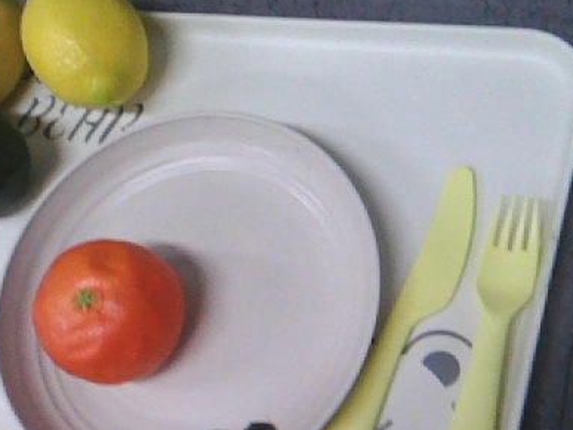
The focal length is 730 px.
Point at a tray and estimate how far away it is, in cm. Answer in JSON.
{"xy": [406, 101], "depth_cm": 37.4}
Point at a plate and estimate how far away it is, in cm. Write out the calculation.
Position in the image: (261, 223)
Edge pixels: (1, 369), (372, 233)
Apparent size = √((372 − 1)² + (369 − 233)²) = 395 px
Physical size ≈ 19.5 cm
Depth = focal length × physical size ÷ apparent size = 730 × 19.5 ÷ 395 = 36.0 cm
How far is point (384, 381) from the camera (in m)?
0.328
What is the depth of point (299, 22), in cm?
39.7
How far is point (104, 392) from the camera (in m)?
0.371
